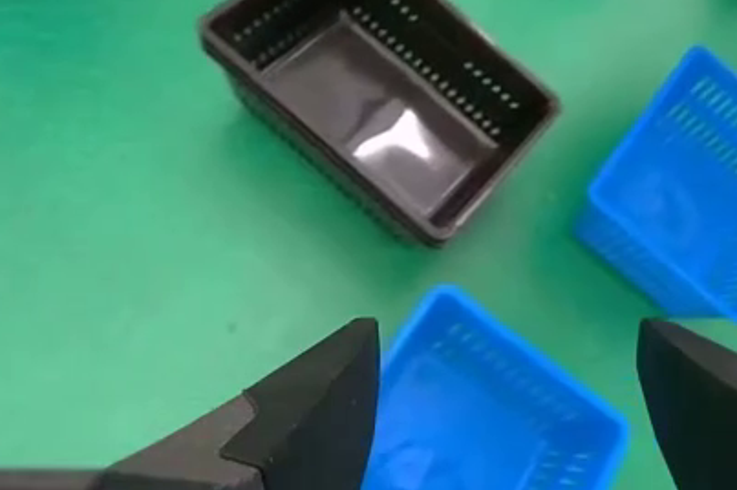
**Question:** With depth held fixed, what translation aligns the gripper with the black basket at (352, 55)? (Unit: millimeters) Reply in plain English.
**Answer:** Move 73 millimeters left and 42 millimeters up.

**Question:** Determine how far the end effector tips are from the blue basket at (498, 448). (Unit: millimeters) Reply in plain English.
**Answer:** Something like 218 millimeters.

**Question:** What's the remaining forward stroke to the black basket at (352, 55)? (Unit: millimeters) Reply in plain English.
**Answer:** 283 millimeters more.

